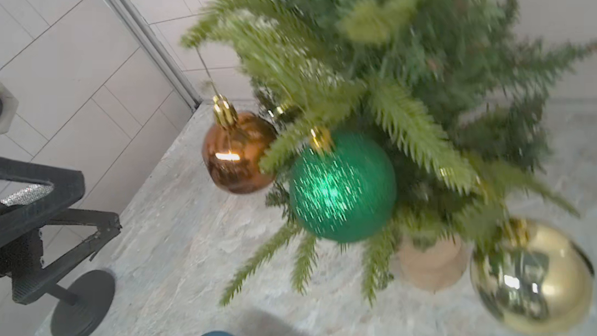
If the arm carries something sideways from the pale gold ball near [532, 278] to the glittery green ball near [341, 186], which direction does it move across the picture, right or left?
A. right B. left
B
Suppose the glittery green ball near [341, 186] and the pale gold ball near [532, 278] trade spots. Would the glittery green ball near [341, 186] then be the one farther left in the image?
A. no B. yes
A
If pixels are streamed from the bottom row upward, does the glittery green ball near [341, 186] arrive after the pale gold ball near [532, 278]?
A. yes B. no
A
